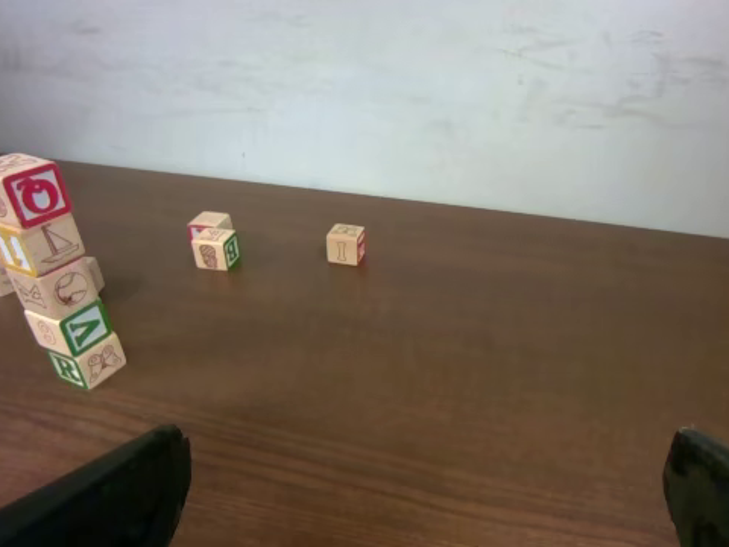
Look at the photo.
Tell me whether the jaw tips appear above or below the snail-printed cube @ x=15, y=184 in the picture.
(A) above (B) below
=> B
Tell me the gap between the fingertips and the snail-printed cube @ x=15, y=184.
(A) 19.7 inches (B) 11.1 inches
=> B
